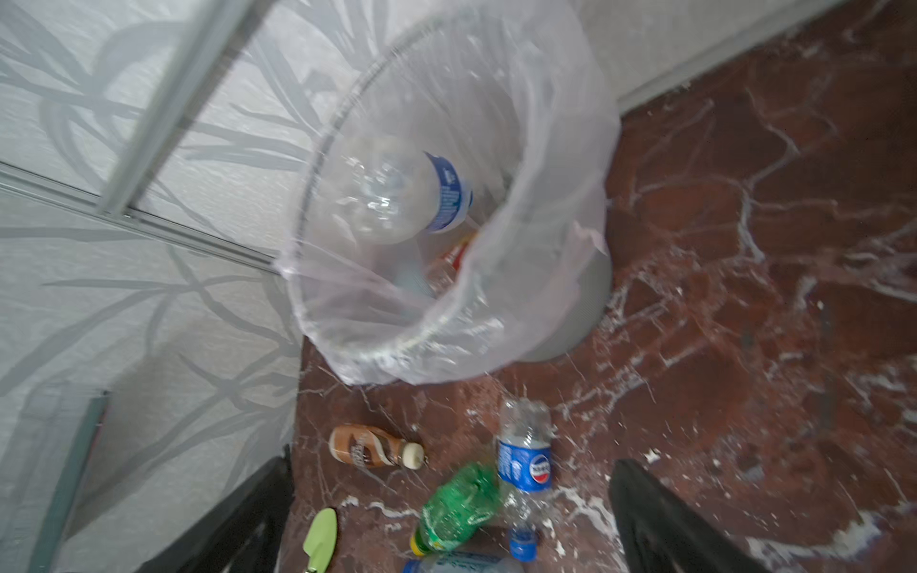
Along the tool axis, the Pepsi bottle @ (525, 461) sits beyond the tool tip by 18 cm.
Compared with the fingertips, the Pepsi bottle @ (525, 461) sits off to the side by 9 cm right.
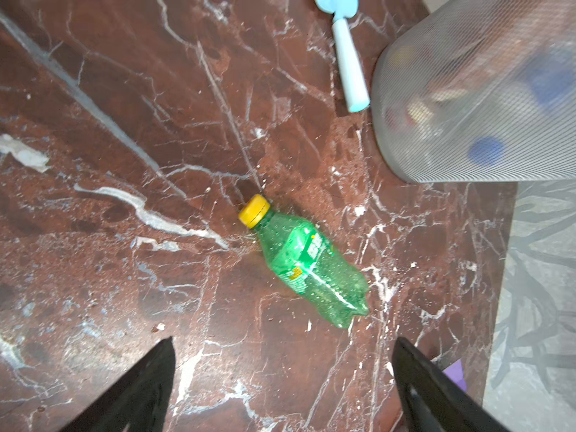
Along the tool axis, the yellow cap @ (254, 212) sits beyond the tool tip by 14 cm.
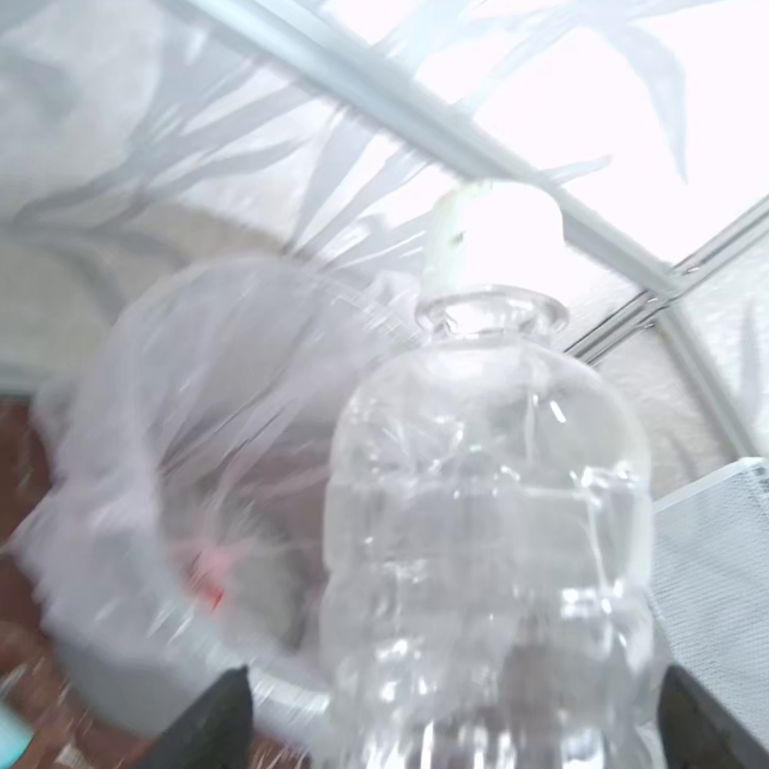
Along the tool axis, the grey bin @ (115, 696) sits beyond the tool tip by 19 cm.
